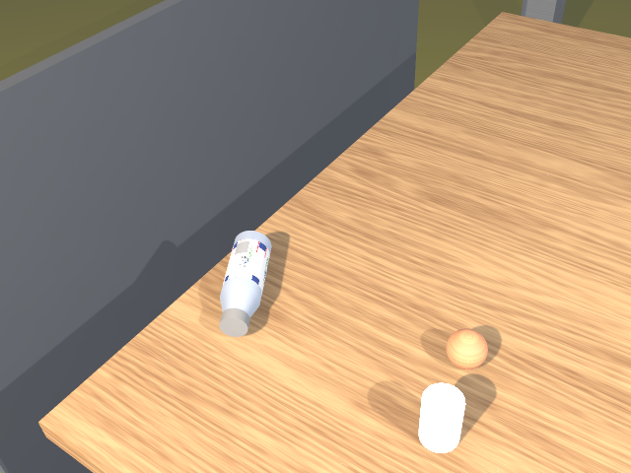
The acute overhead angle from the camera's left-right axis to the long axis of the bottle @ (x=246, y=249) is 85°.
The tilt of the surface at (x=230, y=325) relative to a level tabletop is 90°.
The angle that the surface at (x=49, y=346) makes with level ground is 90°.
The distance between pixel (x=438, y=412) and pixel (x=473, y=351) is 4 in.
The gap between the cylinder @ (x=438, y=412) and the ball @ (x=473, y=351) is 2 in.
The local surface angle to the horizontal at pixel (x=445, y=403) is 0°.
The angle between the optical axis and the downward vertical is 49°.
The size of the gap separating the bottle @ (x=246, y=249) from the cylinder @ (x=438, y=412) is 8 in.
